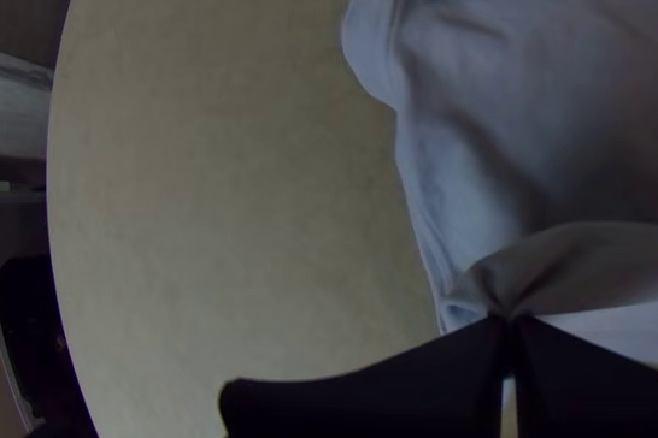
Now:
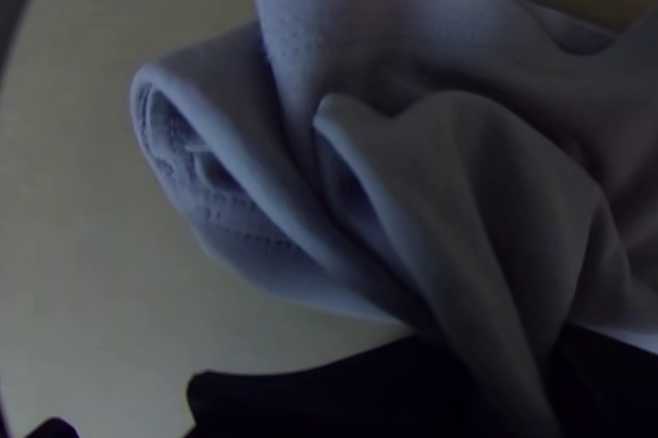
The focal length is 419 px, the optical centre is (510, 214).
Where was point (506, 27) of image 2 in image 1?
out of view
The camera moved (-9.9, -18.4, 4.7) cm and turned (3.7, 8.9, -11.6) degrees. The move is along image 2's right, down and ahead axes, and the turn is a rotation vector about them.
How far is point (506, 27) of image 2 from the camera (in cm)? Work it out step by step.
In image 1: out of view, so can't triangulate
Estimated depth ≈ 11.4 cm
